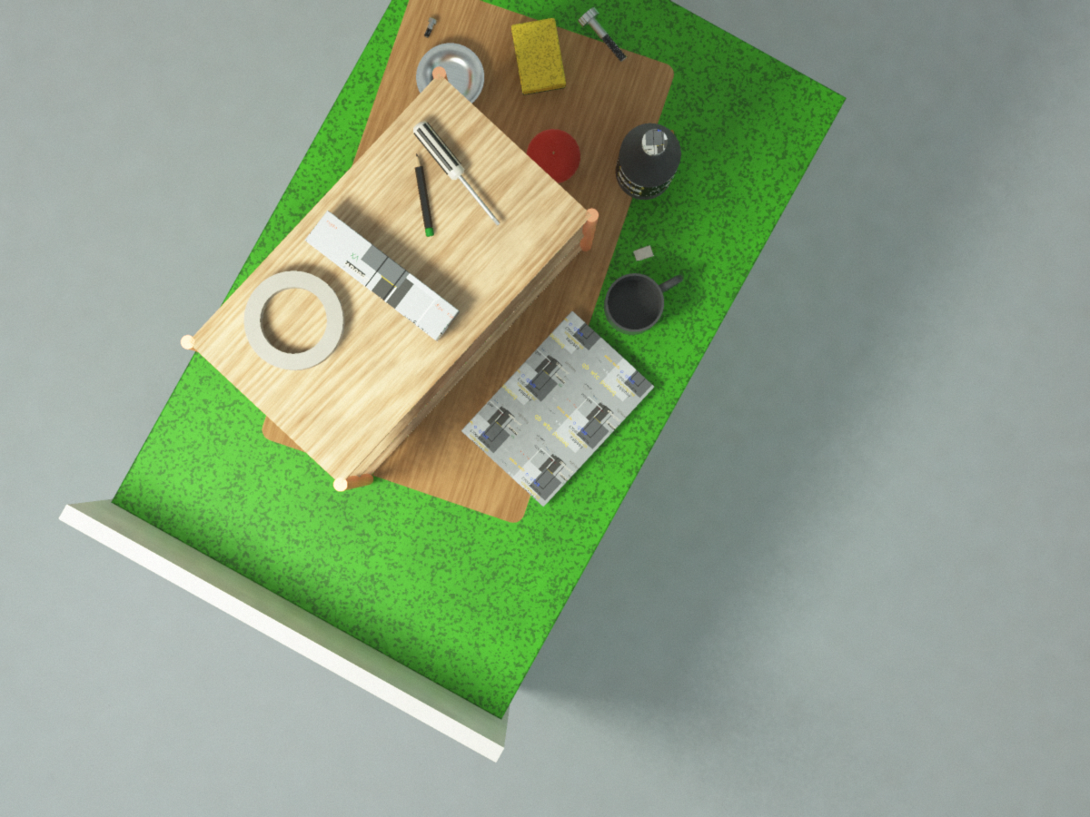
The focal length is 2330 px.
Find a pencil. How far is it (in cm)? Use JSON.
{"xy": [423, 198], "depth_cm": 265.9}
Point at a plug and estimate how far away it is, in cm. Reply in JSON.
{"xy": [644, 252], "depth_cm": 306.9}
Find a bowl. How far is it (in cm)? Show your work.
Position in the image: (456, 67)
Edge pixels: (419, 63), (483, 77)
Span in the image = √((483 - 419)² + (77 - 63)²) = 66 px
Physical span ≈ 8.6 cm
Depth = focal length × physical span / span in the image = 2330 × 8.6 / 66 = 303.6 cm
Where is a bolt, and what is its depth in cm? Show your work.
Position in the image: (601, 32)
Edge pixels: (585, 12), (621, 61)
Span in the image = √((621 - 585)² + (61 - 12)²) = 61 px
Physical span ≈ 7.9 cm
Depth = focal length × physical span / span in the image = 2330 × 7.9 / 61 = 301.8 cm
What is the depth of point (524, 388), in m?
3.046
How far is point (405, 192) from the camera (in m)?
2.668
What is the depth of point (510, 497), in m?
3.070
